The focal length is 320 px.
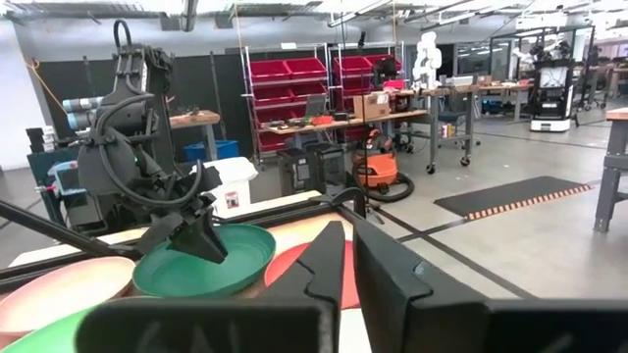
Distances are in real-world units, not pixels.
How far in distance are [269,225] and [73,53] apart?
5.297 metres

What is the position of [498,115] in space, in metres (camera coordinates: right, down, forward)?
(3.633, -1.259, 6.243)

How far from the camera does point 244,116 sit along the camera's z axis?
13.553ft

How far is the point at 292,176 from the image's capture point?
2.967m

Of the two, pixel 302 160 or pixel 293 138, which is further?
pixel 293 138

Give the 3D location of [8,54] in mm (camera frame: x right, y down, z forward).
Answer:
(-4079, -1649, 4176)

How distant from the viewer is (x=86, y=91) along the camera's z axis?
363.0cm

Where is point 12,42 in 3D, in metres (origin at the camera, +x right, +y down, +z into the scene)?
(-4.037, -1.810, 4.187)

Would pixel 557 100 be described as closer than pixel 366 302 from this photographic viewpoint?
No

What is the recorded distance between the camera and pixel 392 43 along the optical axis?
507.6 cm

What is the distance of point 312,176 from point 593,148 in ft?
12.010

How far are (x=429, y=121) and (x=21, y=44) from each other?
5406mm

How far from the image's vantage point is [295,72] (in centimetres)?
432.0

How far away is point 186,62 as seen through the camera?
3.836 meters

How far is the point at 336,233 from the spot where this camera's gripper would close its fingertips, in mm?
17

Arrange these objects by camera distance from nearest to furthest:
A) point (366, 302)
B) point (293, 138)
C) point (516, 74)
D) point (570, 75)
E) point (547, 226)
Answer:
point (366, 302), point (547, 226), point (293, 138), point (570, 75), point (516, 74)

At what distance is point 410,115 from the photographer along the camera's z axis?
3.424m

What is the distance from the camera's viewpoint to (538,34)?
4.950 meters

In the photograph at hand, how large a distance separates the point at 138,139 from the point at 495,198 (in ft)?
9.895

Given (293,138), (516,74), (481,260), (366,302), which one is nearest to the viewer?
(366,302)

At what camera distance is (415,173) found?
12.160 ft

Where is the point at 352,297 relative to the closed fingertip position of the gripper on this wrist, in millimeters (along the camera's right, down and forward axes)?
(44, 157, 358)

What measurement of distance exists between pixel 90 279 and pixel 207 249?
0.281 metres

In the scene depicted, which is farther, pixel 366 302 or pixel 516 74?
pixel 516 74

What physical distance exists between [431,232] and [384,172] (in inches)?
38.92

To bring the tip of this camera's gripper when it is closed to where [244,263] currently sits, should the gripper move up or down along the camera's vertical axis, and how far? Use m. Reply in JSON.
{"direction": "down", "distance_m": 0.138}

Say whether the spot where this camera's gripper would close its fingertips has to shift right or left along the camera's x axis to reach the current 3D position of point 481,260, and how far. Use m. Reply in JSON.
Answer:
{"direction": "right", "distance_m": 1.020}
